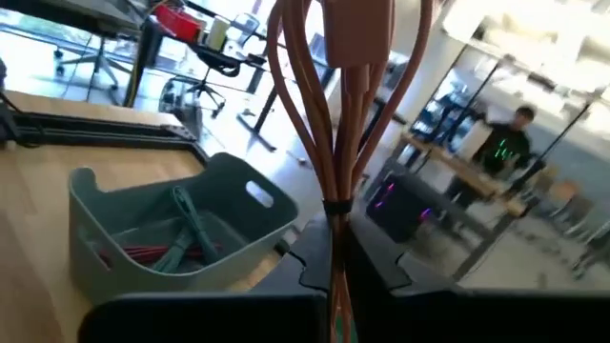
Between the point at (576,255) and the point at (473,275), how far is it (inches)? My estimate is 61.9 in.
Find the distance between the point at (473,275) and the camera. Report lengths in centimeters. Close to 290.8 cm.
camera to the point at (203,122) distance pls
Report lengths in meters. Around 2.949 m.
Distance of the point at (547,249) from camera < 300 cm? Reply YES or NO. NO.
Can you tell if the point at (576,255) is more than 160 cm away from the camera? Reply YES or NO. YES.
